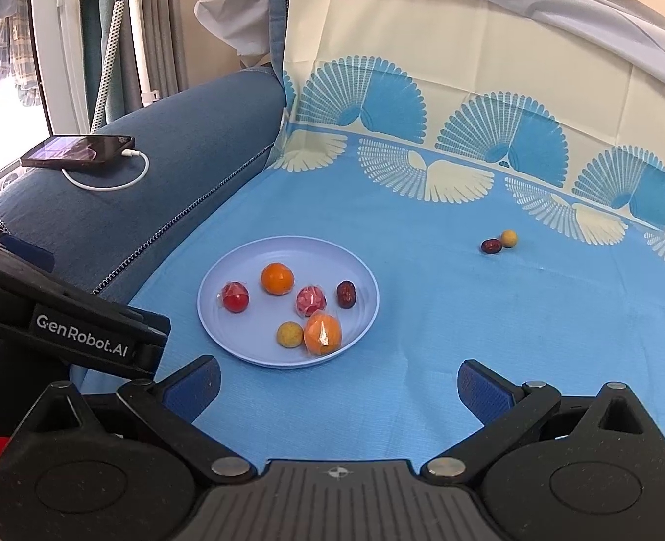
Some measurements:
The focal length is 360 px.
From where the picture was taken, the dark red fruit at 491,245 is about 0.494 m away.
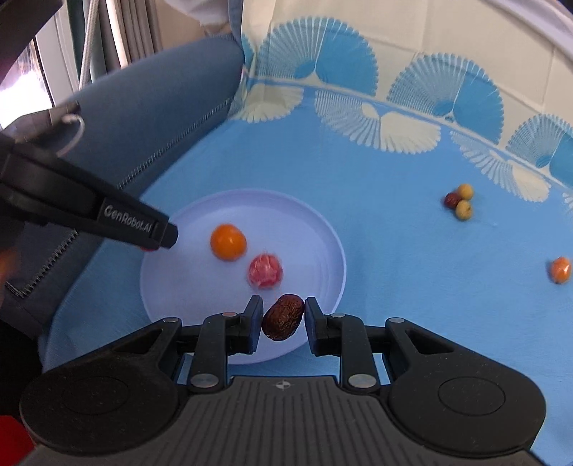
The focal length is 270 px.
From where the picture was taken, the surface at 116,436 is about 0.033 m away.
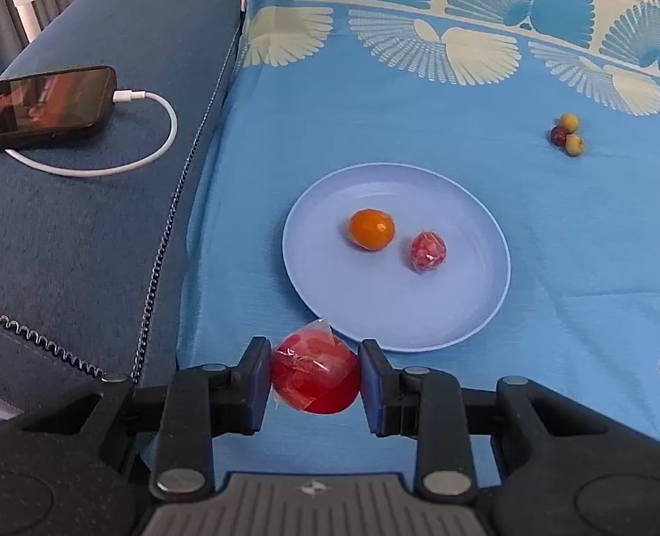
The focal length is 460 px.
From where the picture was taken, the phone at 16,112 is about 0.245 m away.
